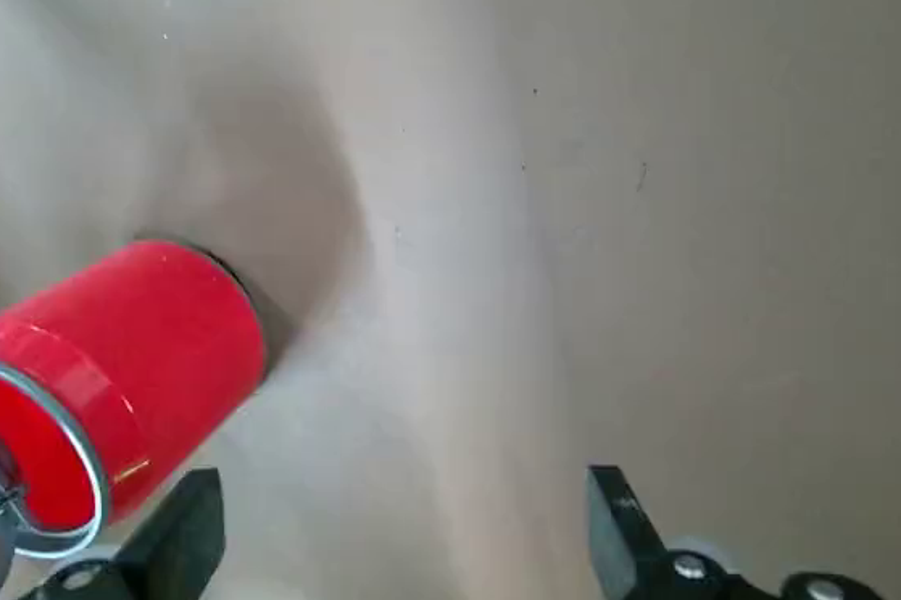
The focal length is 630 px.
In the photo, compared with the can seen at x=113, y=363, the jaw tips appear lower.
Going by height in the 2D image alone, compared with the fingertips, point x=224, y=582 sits lower.
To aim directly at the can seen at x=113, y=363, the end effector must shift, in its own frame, down.
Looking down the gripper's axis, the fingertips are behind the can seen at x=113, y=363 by 26.2 centimeters.
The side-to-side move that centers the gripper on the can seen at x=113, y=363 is 21.8 centimeters left.
